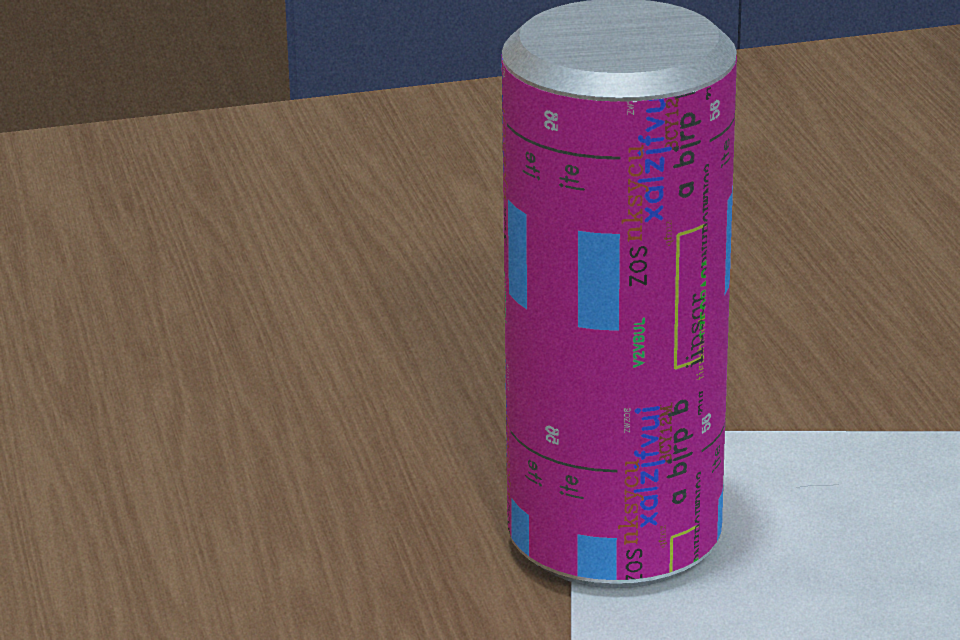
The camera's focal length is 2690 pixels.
Operator: How far from the camera would you say the can at <617, 287> is?
(A) 196.6 cm
(B) 109.2 cm
(C) 60.7 cm
Robot: C
Operator: Distance from camera to the surface at <36, 81>: does it exceed 500 cm?
(A) No
(B) Yes
Robot: A
Operator: Is the surface at <8, 517> or is the surface at <933, 131> the farther one from the camera?
(A) the surface at <8, 517>
(B) the surface at <933, 131>
Robot: B
Operator: At what distance from the camera does the surface at <546, 570> appear?
(A) 109.2 cm
(B) 39.2 cm
(C) 65.4 cm
(D) 182.4 cm
Robot: C
Operator: Can you tell if the surface at <695, 355> is more than 150 cm away from the camera?
(A) No
(B) Yes
Robot: A
Operator: What's the depth of the surface at <90, 380> in this frame?
(A) 74.9 cm
(B) 46.5 cm
Robot: A
Operator: How far apart are the surface at <36, 81> and the can at <617, 287> in real space, point to point?
(A) 467.0 cm
(B) 212.7 cm
Robot: B
Operator: Checking: how far is the surface at <556, 79> from my camera right now?
(A) 59.0 cm
(B) 32.4 cm
Robot: A
